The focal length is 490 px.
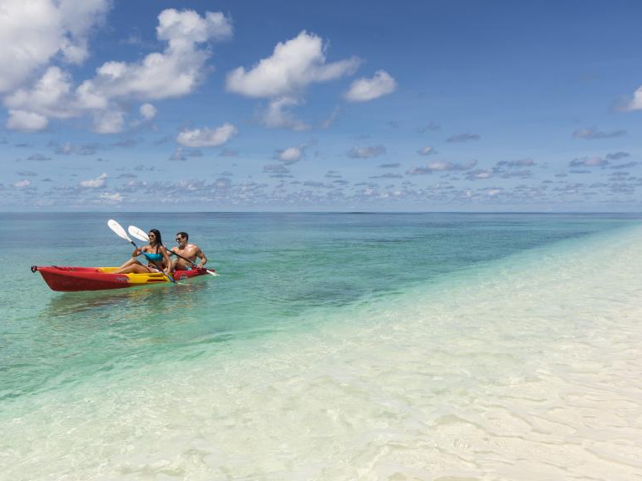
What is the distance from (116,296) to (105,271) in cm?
131

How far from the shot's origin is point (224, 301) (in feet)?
46.1

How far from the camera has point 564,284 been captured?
54.1 feet

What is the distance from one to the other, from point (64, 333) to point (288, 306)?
5.40 metres

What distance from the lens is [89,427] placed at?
5.73m

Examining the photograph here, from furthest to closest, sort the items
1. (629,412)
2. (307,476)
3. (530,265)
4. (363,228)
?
(363,228) → (530,265) → (629,412) → (307,476)

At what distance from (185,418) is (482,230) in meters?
61.7

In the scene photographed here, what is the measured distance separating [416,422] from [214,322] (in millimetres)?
6684

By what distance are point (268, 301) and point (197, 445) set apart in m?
8.83

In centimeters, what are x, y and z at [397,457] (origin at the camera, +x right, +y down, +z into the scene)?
(75, 212, 483)

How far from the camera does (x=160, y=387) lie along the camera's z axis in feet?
23.0

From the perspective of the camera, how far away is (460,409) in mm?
5918

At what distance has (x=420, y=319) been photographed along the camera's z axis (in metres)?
11.3

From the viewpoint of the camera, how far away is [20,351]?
9029 millimetres

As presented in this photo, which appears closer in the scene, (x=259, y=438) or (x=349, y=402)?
(x=259, y=438)

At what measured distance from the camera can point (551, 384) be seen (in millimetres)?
6664

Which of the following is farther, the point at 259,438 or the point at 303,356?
the point at 303,356

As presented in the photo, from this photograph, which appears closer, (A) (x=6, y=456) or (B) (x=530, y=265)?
(A) (x=6, y=456)

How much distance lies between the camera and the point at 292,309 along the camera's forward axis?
12761 mm

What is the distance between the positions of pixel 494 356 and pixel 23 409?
689 centimetres

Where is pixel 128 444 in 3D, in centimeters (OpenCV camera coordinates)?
(-206, 219, 524)

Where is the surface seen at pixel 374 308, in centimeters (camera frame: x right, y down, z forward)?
(139, 177, 1279)

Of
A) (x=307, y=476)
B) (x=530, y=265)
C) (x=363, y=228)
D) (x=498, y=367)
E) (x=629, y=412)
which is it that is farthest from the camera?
(x=363, y=228)
